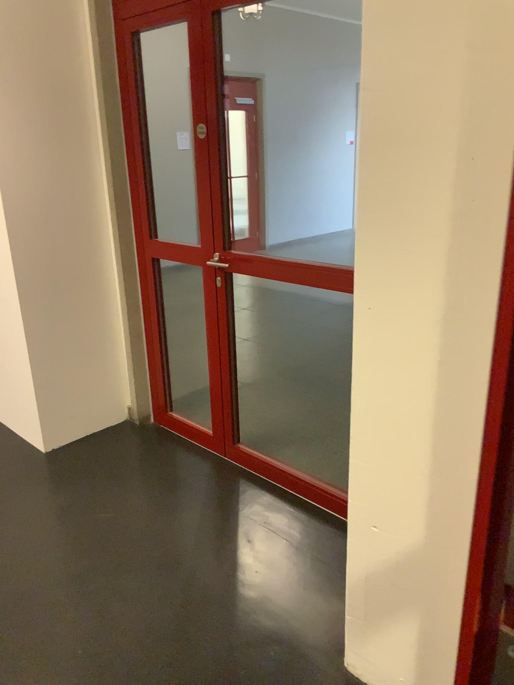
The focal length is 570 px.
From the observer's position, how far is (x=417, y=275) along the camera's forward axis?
1.25m

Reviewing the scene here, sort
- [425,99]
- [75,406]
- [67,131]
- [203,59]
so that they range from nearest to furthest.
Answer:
1. [425,99]
2. [203,59]
3. [67,131]
4. [75,406]

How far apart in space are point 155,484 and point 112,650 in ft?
3.14

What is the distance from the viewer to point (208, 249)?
2.62 metres

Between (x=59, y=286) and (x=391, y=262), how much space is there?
2111mm

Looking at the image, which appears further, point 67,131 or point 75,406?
point 75,406

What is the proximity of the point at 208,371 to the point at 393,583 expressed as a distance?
150cm

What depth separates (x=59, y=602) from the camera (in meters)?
2.04

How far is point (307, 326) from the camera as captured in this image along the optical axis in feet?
16.3

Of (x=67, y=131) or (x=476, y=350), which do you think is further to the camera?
(x=67, y=131)

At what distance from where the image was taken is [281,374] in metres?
4.00

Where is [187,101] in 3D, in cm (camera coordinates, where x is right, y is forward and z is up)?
(-38, 317, 130)

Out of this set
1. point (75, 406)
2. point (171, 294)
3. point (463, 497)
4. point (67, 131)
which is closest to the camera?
point (463, 497)

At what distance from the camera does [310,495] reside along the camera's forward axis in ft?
8.27

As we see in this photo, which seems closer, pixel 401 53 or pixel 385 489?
pixel 401 53

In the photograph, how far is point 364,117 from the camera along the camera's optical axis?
1.26 meters

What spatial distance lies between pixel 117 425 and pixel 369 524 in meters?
2.12

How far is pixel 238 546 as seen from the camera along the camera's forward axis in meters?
2.30

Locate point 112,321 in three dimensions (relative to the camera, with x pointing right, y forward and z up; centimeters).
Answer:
(-81, 321, 8)

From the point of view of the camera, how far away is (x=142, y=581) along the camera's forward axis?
2125 millimetres

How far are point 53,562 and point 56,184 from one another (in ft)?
5.71

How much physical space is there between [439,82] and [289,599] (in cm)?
171

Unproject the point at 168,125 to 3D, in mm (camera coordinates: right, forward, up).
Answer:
(-515, 3352, 1235)
